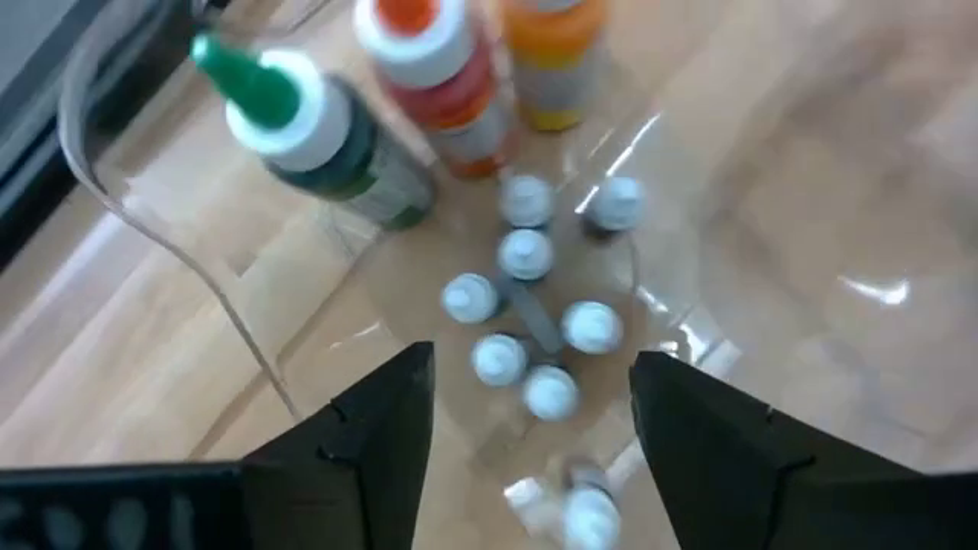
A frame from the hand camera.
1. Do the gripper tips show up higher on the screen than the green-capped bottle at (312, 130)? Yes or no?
No.
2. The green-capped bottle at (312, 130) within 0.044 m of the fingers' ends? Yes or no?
No.
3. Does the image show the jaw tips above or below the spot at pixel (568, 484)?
Above.
